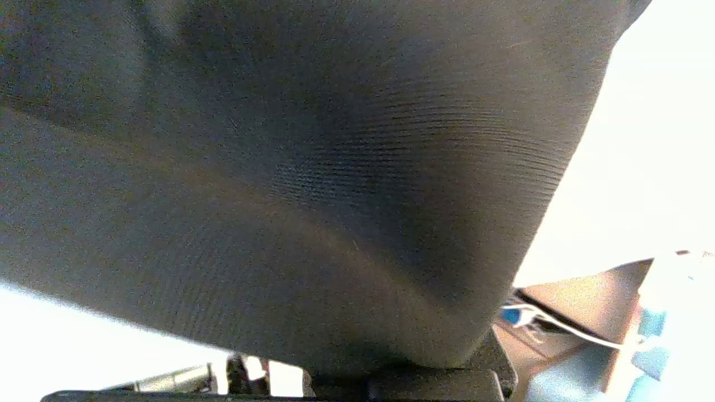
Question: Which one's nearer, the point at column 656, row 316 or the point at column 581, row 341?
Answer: point at column 656, row 316

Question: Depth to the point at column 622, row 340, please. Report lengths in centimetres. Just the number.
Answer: 91.5

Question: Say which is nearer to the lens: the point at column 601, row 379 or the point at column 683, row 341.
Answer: point at column 683, row 341

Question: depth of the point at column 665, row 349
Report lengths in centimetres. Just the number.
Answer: 87.8

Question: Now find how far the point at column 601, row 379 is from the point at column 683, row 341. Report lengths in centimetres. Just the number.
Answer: 23.2

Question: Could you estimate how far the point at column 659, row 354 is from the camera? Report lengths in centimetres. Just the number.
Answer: 88.0

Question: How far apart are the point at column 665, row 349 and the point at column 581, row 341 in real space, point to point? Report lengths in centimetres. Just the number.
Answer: 23.0

